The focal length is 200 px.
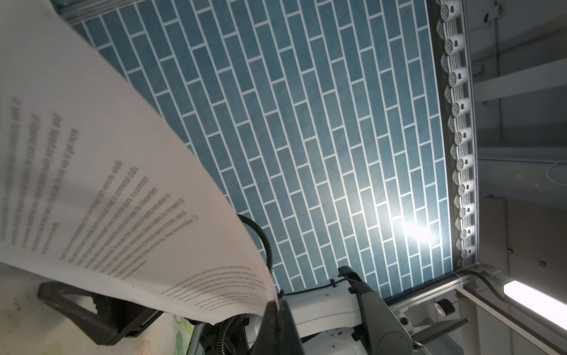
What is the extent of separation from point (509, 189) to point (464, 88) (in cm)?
174.3

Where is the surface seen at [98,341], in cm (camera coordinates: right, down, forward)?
(-17.9, 13.8, 19.8)

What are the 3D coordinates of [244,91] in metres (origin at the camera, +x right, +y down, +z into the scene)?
(-0.081, -0.241, 0.506)

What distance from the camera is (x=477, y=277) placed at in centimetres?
66.1

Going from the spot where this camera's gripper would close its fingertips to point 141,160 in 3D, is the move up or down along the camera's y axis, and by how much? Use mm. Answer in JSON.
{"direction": "up", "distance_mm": 62}

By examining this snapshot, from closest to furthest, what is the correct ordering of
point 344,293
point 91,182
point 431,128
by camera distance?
1. point 91,182
2. point 344,293
3. point 431,128

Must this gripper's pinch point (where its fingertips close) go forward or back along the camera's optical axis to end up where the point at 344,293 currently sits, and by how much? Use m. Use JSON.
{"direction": "forward", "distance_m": 0.194}

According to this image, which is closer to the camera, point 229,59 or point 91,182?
point 91,182

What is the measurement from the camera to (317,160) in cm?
55.7

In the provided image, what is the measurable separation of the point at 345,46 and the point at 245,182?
0.416 m

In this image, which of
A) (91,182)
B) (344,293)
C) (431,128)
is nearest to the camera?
(91,182)

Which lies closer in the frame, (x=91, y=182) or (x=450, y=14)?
(x=91, y=182)

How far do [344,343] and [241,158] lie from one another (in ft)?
1.412

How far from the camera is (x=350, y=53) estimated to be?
0.507 m

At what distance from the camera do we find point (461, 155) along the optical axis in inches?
22.67

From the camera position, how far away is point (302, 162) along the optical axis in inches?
21.82

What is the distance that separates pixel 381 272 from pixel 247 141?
576 mm

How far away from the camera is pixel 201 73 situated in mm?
490

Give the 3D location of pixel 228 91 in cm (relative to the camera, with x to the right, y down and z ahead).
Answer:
(-12.1, -23.9, 50.3)

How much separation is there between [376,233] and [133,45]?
2.629 ft

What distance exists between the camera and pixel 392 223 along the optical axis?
0.616 metres

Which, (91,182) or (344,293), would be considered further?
(344,293)

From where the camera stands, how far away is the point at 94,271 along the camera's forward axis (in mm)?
120

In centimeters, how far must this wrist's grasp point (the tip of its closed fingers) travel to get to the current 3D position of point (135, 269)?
8.4

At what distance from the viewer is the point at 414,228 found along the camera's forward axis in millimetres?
627

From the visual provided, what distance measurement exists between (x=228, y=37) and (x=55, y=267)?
534 mm

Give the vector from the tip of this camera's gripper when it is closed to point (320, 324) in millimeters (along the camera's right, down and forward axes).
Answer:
(65, 126, 191)
